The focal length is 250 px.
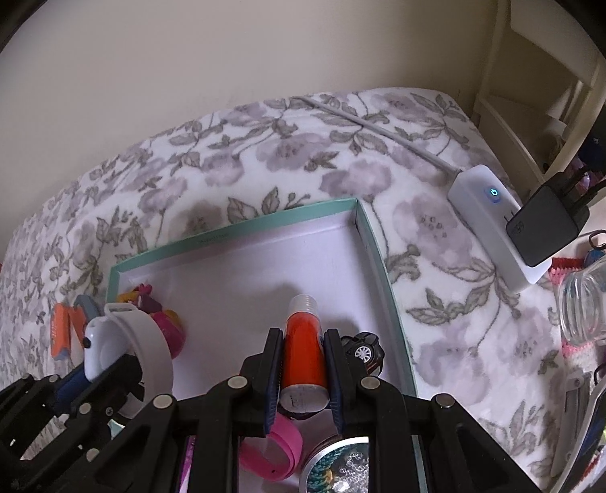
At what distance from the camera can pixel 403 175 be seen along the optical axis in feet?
0.717

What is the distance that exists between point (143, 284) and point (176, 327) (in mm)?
66

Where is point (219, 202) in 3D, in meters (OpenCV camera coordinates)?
(-0.082, -0.044, 0.233)

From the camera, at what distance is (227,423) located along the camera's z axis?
0.180 feet

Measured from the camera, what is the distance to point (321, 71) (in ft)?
0.971

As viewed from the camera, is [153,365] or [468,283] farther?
[468,283]

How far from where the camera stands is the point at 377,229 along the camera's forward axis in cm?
19.7

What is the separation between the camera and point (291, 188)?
22.7cm

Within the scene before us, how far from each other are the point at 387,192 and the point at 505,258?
121 mm

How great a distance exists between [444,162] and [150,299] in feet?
0.992

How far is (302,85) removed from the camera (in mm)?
313

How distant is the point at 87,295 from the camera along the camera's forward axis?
0.204 m

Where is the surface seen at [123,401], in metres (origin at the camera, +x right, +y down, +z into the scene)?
(-0.088, 0.072, 0.079)

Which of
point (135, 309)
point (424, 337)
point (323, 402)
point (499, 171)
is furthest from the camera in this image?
point (499, 171)

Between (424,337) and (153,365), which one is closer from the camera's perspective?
(153,365)

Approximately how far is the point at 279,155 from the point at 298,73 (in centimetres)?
16.5

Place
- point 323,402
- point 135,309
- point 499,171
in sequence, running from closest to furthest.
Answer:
point 323,402
point 135,309
point 499,171

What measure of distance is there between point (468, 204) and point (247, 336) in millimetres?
212

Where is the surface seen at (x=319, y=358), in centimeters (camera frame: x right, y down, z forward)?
(0.7, 4.8, 9.8)

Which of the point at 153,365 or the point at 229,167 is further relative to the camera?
the point at 229,167

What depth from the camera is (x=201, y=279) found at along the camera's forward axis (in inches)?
7.64

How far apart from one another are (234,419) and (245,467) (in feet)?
0.346

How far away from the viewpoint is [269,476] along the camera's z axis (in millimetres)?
107
